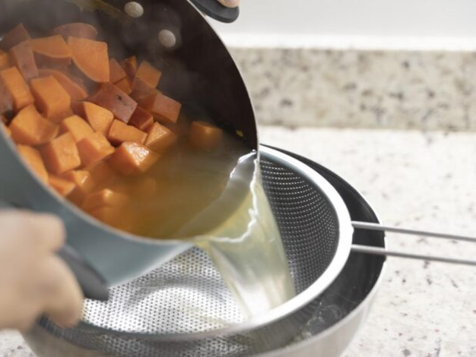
Prompt: Give the true size of the sweet potato cube @ (132, 159) along its longest axis. (in inches)
Response: 1.3 inches.

Prompt: Grasp planning: width of the sweet potato cube @ (132, 159)? (in inches)
Response: 0.8 inches.

Prompt: Compare the black pot handle @ (65, 254) with the sweet potato cube @ (132, 159): which one is closer to the camera?
Response: The black pot handle.

